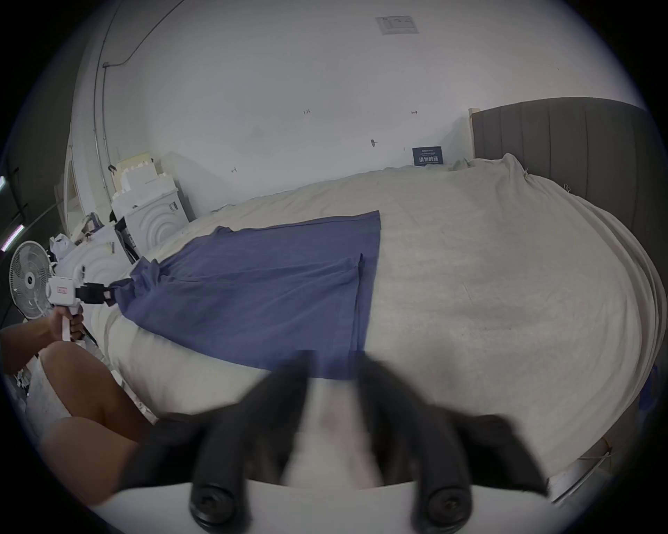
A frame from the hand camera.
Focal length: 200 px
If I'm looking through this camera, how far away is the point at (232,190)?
51.3 in.
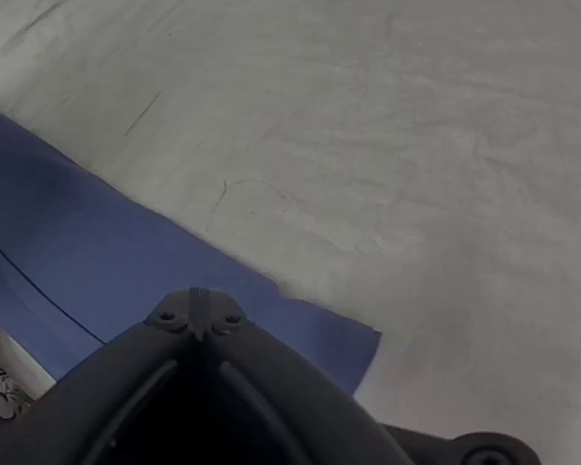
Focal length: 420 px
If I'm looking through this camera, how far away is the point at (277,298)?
11.4 in.
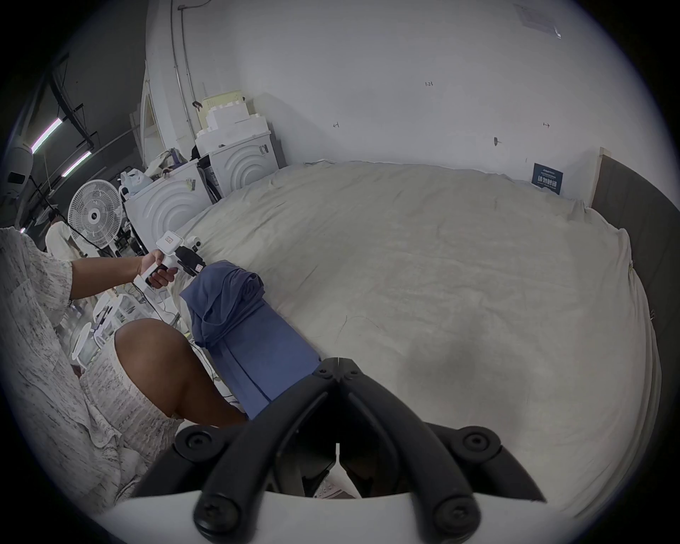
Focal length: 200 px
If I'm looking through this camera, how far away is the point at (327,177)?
35.3 in.
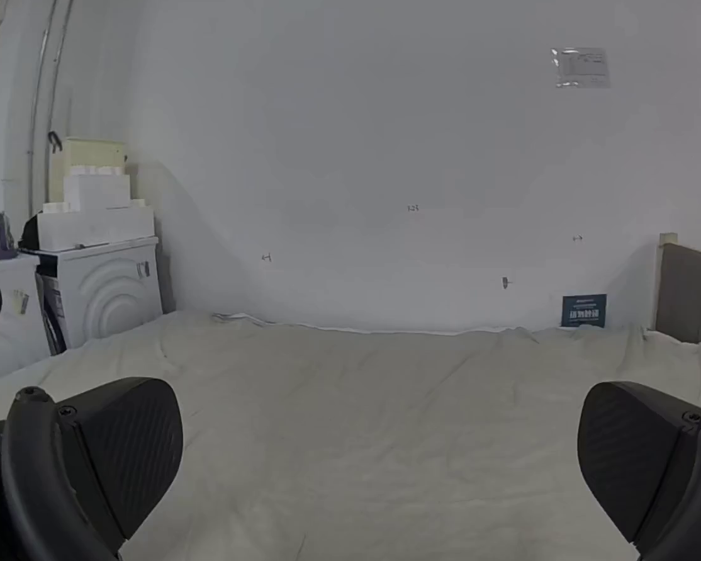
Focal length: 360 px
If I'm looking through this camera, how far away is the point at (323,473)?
24.5 in.
